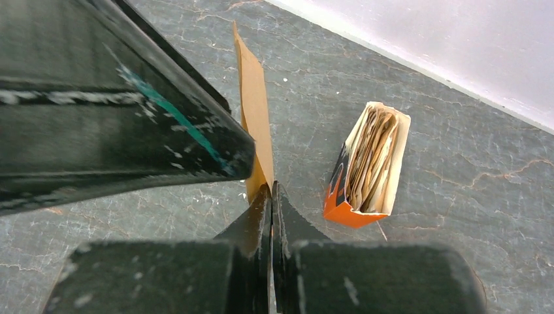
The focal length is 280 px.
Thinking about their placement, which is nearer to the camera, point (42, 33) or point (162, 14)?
point (42, 33)

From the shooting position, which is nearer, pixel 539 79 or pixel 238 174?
pixel 238 174

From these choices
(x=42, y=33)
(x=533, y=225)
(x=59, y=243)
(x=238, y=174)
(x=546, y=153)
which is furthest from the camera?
(x=546, y=153)

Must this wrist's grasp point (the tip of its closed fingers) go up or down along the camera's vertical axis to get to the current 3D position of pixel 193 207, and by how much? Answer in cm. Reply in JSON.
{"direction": "down", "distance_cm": 5.8}

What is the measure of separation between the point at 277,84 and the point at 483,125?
373 mm

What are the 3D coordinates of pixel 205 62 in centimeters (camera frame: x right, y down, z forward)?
(-13.1, -17.8, 52.7)

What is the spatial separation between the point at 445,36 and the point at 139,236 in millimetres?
594

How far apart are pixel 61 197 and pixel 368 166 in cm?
32.0

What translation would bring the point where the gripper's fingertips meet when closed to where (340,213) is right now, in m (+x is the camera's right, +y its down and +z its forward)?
(0.084, 0.055, 0.213)

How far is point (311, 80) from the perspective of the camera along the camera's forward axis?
51.9cm

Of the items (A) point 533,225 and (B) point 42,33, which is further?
(A) point 533,225

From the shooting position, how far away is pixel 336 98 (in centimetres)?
50.7

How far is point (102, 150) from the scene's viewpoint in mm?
69

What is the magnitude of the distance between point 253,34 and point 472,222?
503 mm

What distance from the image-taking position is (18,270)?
0.395 metres

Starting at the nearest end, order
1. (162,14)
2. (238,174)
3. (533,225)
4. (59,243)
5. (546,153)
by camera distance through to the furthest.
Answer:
1. (238,174)
2. (59,243)
3. (533,225)
4. (546,153)
5. (162,14)

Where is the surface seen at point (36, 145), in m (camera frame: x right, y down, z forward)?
(-0.054, -0.003, 0.063)

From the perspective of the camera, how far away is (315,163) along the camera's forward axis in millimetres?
463

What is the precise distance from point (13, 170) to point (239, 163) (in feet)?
0.174

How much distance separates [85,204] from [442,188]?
0.562 meters

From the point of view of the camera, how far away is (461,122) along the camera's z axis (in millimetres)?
497

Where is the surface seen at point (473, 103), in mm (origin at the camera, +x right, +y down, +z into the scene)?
(362, -100, 513)

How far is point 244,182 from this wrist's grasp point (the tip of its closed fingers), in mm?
304

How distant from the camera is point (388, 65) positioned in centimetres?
53.6

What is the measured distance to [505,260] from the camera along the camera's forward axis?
16.48 inches

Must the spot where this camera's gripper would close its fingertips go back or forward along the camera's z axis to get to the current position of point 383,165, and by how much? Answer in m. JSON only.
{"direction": "forward", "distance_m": 0.189}

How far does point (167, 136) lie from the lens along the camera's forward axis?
74 mm
